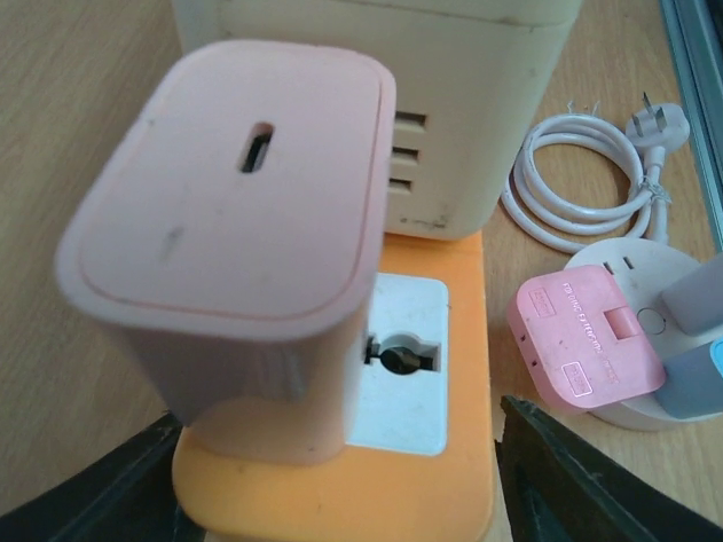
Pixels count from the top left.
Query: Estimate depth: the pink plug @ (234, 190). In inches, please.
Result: roughly 1.8 inches
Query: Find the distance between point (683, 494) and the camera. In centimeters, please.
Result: roughly 22.2 centimeters
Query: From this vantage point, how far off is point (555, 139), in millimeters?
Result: roughly 315 millimeters
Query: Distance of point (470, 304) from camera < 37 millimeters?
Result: no
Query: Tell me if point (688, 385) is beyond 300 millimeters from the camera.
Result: no
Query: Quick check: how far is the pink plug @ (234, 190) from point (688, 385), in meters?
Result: roughly 0.219 meters
